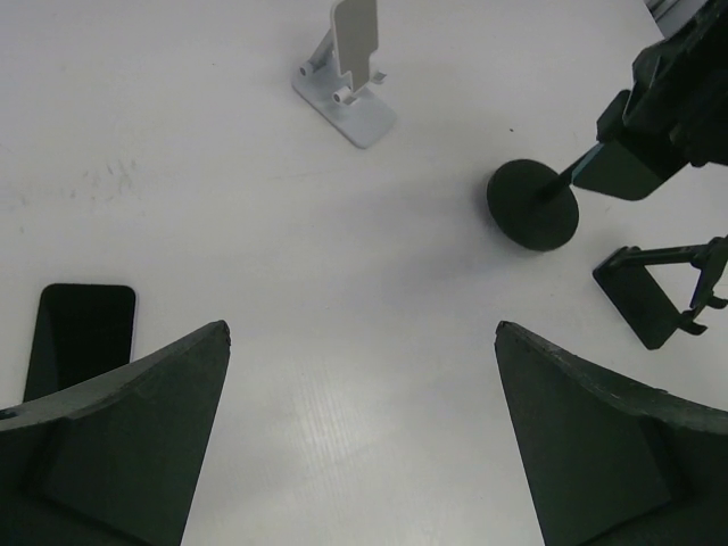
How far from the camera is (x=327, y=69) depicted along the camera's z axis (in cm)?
48.5

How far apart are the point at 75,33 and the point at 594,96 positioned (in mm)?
635

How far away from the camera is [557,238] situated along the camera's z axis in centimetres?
48.2

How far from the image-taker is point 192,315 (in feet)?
1.249

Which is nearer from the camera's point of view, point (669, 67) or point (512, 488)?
point (669, 67)

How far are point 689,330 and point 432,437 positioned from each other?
0.968ft

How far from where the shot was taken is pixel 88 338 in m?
0.346

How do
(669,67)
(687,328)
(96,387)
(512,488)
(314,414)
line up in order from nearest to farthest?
(96,387) → (669,67) → (314,414) → (512,488) → (687,328)

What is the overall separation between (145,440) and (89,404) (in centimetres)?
1.8

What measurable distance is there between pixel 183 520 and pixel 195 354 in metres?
0.042

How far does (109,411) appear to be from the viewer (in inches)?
3.20

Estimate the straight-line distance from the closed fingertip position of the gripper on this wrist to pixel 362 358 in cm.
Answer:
26.7

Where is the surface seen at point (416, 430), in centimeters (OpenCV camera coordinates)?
(4.5, 13.7, 40.5)

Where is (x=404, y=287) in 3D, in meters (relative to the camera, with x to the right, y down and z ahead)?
(0.037, 0.007, 0.446)

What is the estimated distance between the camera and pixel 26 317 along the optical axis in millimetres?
345

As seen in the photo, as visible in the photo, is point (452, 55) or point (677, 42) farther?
point (452, 55)

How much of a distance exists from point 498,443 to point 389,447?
0.110m

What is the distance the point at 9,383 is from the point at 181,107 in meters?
0.283

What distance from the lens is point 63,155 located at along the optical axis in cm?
39.1

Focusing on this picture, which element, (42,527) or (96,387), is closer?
(42,527)

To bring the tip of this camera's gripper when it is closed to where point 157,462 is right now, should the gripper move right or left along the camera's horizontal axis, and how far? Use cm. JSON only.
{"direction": "left", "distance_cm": 4.5}

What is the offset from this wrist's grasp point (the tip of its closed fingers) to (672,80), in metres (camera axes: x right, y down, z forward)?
(0.177, -0.132, 0.103)

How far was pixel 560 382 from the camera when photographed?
0.099m

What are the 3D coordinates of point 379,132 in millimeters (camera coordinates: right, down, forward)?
(14, -162, 490)

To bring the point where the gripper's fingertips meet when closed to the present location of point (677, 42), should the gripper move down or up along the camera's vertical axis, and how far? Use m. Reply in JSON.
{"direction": "up", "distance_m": 0.160}

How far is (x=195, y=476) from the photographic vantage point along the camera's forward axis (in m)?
0.121

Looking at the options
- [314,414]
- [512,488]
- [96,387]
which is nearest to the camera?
[96,387]
